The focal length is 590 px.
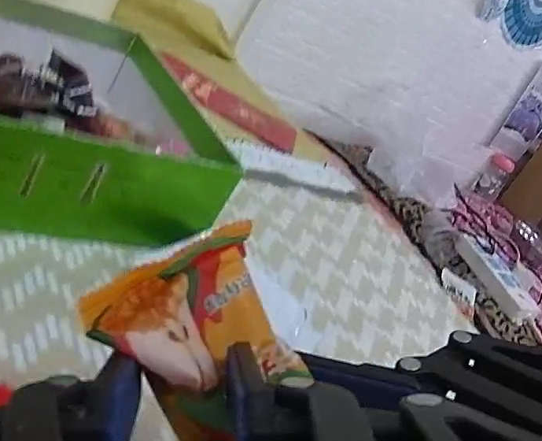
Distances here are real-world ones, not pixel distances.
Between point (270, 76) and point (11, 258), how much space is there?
2.597 feet

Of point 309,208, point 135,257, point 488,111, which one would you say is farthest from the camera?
point 488,111

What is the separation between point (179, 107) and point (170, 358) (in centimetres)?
31.0

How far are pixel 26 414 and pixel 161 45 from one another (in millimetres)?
729

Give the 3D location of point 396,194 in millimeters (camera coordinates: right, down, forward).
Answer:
(225, -45, 1035)

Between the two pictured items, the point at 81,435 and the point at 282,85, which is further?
the point at 282,85

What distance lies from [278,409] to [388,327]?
37.1cm

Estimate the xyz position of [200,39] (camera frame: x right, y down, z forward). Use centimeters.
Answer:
(-10.3, -27.1, 84.8)

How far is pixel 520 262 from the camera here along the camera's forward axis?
1201mm

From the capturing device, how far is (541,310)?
3.374 ft

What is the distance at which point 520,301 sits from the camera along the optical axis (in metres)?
0.924

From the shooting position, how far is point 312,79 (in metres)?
1.071

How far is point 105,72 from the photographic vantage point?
497mm

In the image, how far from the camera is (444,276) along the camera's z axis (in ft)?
2.791

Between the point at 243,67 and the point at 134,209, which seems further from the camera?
the point at 243,67

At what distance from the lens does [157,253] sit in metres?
0.362

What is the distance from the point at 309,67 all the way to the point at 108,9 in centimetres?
46.0

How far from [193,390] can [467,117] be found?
138.0 centimetres

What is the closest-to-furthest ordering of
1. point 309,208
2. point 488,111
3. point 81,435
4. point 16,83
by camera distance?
point 81,435, point 16,83, point 309,208, point 488,111

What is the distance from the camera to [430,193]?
1118 millimetres

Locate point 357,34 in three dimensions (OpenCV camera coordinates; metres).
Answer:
(0.167, -0.346, 1.052)

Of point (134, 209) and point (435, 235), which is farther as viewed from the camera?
point (435, 235)

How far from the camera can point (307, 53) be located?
1027 millimetres
